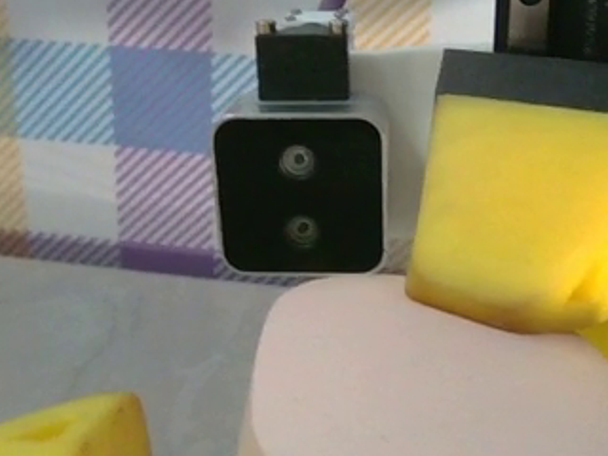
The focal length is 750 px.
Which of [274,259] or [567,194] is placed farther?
[274,259]

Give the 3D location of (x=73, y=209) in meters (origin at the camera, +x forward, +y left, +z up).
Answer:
(0.692, 0.205, 0.018)

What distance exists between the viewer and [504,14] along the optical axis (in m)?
0.156

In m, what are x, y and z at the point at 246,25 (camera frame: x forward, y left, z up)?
(0.594, 0.046, 0.163)

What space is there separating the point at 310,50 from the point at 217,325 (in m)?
0.382

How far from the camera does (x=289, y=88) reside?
0.181 m

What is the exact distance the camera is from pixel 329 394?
0.230 feet

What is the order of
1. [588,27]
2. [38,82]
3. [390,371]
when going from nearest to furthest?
[390,371] → [588,27] → [38,82]

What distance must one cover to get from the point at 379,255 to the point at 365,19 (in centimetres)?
42.4

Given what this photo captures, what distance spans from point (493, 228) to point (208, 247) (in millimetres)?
600

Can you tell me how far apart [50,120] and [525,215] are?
63.0 centimetres

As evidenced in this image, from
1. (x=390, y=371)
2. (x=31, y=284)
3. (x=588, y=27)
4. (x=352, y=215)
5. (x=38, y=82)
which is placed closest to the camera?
(x=390, y=371)

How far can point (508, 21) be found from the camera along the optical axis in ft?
0.512

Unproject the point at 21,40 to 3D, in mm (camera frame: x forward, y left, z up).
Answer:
(637, 235, 158)

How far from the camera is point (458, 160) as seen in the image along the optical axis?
97mm

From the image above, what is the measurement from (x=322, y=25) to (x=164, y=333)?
382 mm

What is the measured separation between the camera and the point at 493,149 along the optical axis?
3.77 inches

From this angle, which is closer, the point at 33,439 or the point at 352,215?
the point at 33,439

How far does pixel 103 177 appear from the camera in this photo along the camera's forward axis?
673 mm

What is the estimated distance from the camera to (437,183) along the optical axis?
3.77 inches

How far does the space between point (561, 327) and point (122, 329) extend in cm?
47.6

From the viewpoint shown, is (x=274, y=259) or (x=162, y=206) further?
(x=162, y=206)

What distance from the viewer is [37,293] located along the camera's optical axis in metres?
0.576
